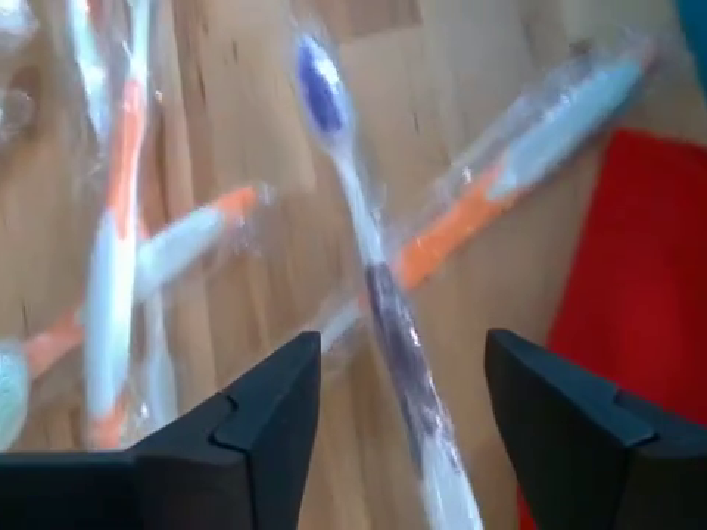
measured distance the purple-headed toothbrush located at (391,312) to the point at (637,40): 0.11 meters
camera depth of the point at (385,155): 0.15 meters
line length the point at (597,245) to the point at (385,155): 0.07 meters
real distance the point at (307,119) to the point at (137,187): 0.06 meters
